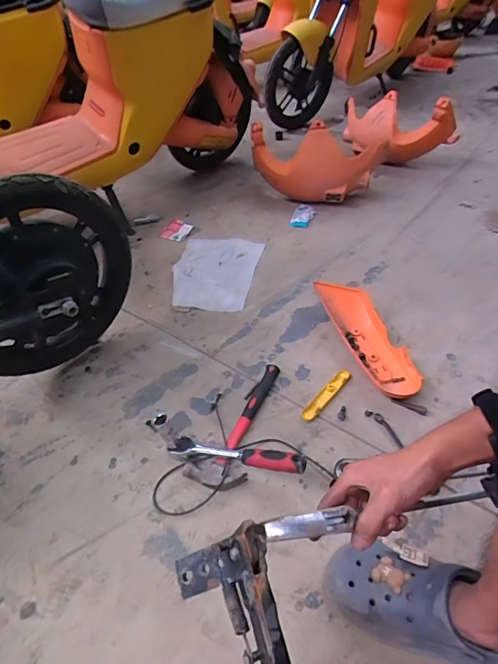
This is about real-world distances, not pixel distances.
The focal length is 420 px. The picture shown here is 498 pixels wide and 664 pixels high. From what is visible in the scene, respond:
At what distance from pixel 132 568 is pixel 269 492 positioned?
0.752 feet

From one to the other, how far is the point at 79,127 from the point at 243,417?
104.9cm

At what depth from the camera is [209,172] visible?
168.6 cm

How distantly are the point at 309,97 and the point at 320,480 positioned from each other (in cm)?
207.7

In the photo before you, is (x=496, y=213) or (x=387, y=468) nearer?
(x=387, y=468)

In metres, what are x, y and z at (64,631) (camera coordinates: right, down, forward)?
(-0.244, 0.396, 0.554)

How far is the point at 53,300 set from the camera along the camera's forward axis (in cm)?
71.5

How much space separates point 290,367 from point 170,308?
34.5cm

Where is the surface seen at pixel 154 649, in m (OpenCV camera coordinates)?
(-0.120, 0.404, 0.533)

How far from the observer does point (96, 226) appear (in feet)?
2.616

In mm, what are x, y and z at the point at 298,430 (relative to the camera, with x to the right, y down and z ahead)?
(90, 178, 758)

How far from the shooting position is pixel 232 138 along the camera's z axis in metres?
1.612

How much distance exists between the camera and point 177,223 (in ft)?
4.404

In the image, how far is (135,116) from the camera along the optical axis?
1210 mm

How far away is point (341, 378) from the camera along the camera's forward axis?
2.752 feet

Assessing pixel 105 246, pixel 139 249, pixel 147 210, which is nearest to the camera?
pixel 105 246

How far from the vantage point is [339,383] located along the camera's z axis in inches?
32.64

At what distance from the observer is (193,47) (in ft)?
3.966

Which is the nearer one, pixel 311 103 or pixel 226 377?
pixel 226 377

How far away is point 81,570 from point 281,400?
42.4cm

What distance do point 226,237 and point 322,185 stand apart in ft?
1.258

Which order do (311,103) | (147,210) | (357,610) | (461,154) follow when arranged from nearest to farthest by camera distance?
(357,610) < (147,210) < (461,154) < (311,103)

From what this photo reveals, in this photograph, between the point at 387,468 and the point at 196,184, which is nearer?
the point at 387,468
